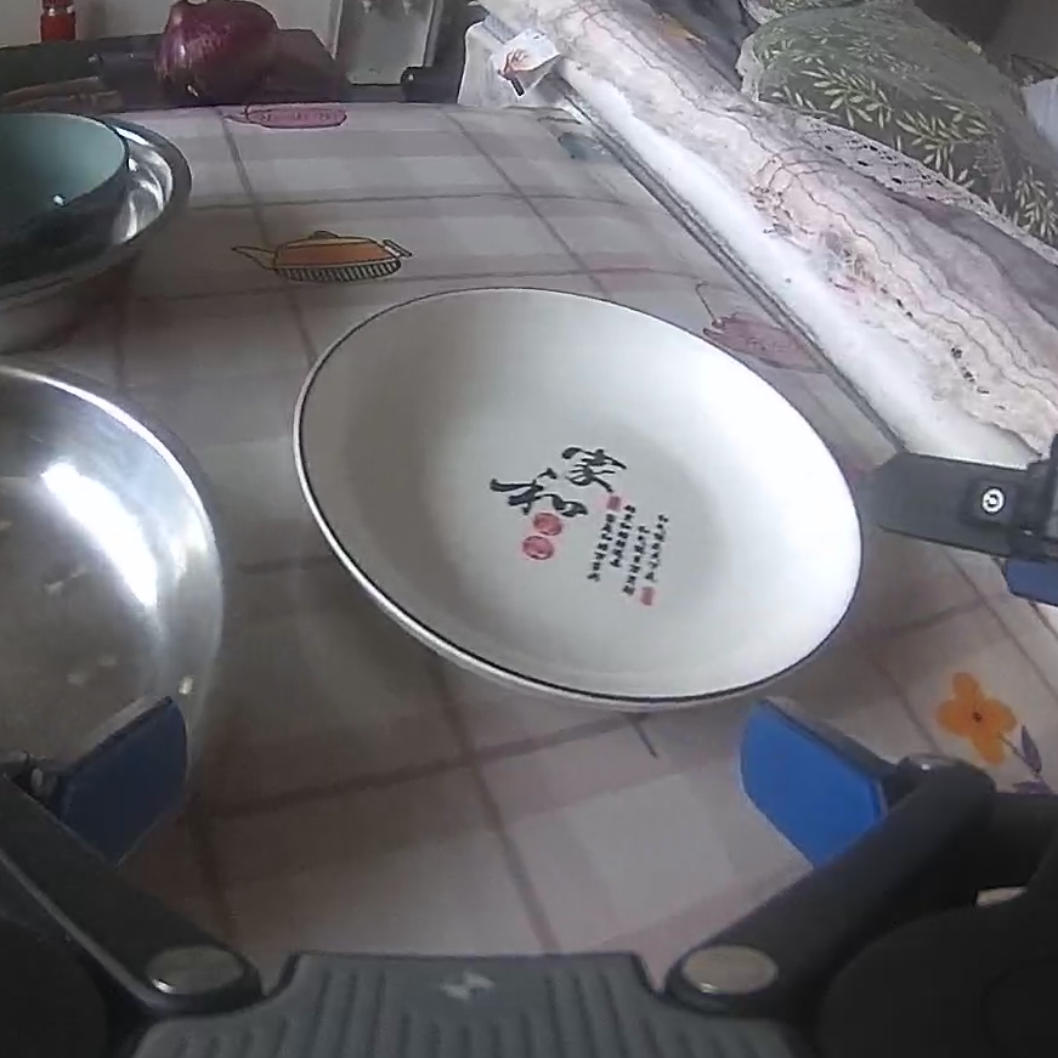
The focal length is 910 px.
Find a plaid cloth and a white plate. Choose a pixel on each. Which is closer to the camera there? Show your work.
Plaid cloth: at (384, 798), depth ≈ 22.3 cm
White plate: at (560, 485), depth ≈ 31.0 cm
Comparison: 22.3 < 31.0
Closer: plaid cloth
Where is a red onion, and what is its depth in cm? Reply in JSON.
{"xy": [215, 46], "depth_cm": 59.6}
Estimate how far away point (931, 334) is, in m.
0.390
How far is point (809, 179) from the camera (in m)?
0.464
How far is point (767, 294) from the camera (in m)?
0.488
